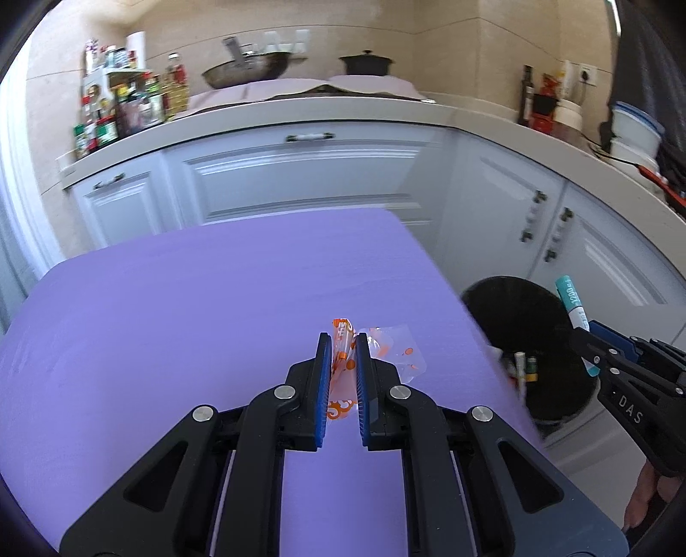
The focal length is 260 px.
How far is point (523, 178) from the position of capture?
0.446m

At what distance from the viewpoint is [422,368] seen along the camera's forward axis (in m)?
0.199

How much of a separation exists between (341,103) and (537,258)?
1.844 ft

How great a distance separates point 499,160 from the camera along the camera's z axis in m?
0.508

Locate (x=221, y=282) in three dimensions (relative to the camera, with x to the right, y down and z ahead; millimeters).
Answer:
(-140, 6, 278)

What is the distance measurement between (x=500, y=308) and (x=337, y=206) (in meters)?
0.507

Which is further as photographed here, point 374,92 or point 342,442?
point 374,92

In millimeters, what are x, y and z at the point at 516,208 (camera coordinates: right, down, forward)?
(382, -154, 487)

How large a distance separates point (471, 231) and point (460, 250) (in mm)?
83

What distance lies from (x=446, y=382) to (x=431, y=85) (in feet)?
3.681

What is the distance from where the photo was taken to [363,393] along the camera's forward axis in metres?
0.080

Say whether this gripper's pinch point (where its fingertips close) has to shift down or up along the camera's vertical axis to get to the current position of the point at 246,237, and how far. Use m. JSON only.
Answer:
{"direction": "up", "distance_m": 0.091}

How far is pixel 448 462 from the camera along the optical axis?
0.047m

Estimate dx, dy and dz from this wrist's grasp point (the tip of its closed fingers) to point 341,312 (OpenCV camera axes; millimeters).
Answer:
(-3, -2, 118)

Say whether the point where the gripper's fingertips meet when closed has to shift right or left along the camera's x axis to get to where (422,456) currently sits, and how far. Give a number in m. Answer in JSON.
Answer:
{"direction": "right", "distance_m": 0.019}

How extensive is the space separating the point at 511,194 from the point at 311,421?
2.036 feet

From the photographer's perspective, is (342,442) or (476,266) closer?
(342,442)

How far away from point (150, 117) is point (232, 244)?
647 mm

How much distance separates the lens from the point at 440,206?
79.6 centimetres

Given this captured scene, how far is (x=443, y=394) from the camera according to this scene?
0.179 metres

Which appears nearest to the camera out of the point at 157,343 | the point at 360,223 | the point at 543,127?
the point at 157,343

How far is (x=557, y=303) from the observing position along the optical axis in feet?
1.178

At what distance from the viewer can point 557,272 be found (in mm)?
398

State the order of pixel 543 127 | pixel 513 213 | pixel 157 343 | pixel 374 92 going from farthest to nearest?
pixel 543 127
pixel 374 92
pixel 513 213
pixel 157 343

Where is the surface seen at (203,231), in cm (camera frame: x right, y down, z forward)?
(-22.3, -7.3, 37.0)

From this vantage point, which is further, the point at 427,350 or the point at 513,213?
the point at 513,213

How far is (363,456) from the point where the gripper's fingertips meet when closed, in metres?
0.085
